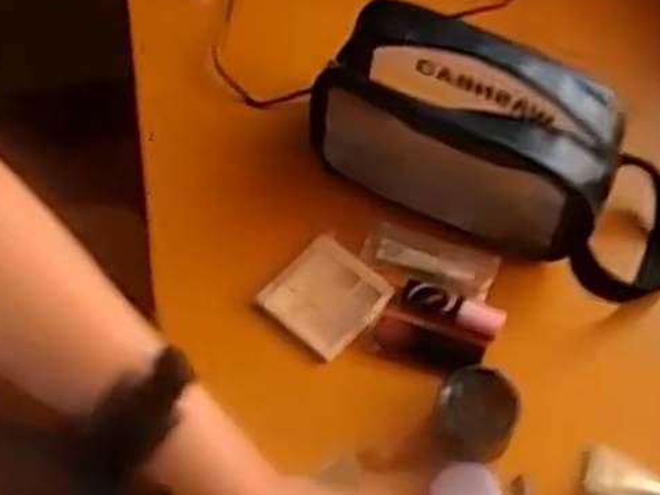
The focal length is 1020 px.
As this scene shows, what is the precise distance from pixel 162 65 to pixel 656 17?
40.9 cm

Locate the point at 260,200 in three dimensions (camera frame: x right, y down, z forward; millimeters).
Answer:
(-52, -35, 776)

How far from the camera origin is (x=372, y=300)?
0.722 metres

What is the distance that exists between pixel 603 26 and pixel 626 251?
0.669ft

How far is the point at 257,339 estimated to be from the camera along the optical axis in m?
0.740

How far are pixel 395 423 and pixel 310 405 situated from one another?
6.3cm

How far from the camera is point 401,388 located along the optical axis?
0.708 meters

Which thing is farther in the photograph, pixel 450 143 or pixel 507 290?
pixel 507 290

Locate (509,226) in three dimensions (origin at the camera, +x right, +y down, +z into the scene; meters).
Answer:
(0.129, -0.015, 0.723)

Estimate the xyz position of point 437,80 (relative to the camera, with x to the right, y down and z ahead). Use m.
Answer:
(0.080, -0.125, 0.758)

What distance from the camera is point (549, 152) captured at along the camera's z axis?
64.5 cm

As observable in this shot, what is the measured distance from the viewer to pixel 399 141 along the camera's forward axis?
69.2 cm

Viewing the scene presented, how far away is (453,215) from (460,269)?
40 millimetres

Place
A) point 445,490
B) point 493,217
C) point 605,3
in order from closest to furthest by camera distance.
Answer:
point 445,490 < point 493,217 < point 605,3

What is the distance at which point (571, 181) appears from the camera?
651 mm

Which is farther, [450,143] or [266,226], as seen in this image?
[266,226]

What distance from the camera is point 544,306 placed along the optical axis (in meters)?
0.744

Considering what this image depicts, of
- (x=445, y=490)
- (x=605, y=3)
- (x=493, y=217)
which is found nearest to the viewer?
(x=445, y=490)

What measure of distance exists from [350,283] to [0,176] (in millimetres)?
324

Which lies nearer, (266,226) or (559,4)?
(266,226)

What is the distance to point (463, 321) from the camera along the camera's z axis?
701mm

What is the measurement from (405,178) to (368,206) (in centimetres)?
4.1

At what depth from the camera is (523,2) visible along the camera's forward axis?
86.1 cm
